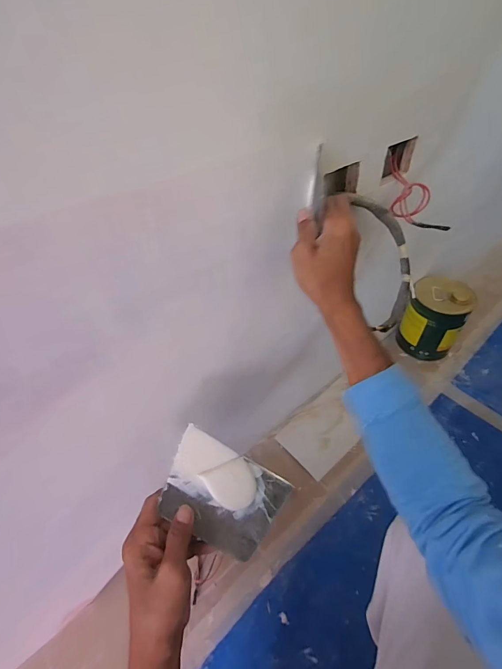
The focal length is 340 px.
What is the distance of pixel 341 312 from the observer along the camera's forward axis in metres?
0.362

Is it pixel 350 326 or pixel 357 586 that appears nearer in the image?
pixel 350 326

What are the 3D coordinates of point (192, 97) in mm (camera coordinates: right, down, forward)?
(-72, -294, 425)

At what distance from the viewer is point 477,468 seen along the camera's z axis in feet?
2.723

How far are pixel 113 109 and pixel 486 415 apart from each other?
1071mm

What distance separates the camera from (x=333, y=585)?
0.691 m

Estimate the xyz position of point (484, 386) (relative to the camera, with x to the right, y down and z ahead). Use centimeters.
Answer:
(68.9, 15.3, 100.3)

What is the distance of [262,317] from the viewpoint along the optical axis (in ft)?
1.911

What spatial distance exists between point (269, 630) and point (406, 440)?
0.549 m

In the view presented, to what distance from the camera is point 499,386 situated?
3.285 ft

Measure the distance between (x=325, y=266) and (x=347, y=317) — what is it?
0.195 ft

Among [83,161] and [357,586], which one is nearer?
[83,161]

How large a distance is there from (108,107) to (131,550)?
0.479 m

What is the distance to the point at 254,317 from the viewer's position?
1.895 ft

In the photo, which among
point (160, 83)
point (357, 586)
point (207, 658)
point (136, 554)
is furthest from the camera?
point (357, 586)

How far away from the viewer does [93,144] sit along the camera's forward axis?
41.6cm

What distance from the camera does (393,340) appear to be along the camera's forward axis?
1142mm

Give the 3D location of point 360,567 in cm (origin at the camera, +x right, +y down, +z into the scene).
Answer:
(22.7, 48.2, 70.7)

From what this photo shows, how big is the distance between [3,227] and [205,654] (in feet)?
2.506

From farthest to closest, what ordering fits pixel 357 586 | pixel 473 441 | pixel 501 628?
pixel 473 441 → pixel 357 586 → pixel 501 628

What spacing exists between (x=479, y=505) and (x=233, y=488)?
24.4 cm

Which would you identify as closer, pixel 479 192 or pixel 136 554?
pixel 136 554

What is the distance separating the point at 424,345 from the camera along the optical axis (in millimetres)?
1032
